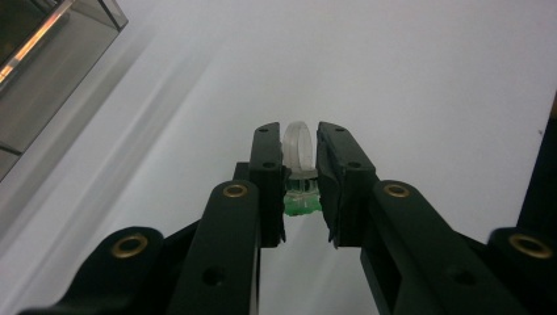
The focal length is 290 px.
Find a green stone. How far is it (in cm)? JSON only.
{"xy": [301, 188], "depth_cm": 9.5}
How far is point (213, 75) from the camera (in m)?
0.17
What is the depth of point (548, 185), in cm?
14.5
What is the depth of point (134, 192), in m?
0.14
